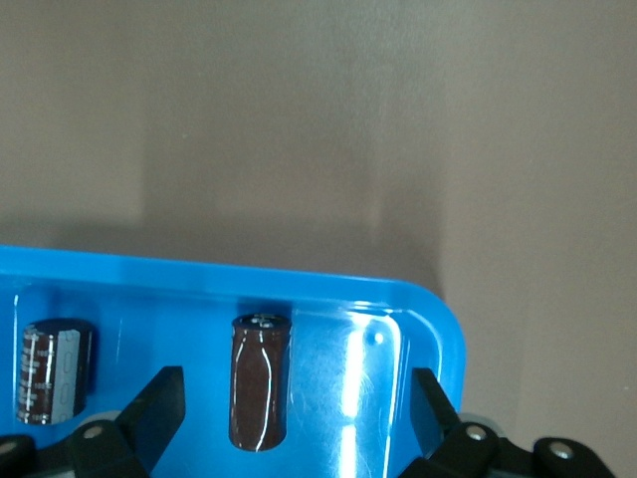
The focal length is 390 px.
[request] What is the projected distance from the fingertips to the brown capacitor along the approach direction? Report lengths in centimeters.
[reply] 1.9 cm
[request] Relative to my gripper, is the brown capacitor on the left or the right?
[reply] left
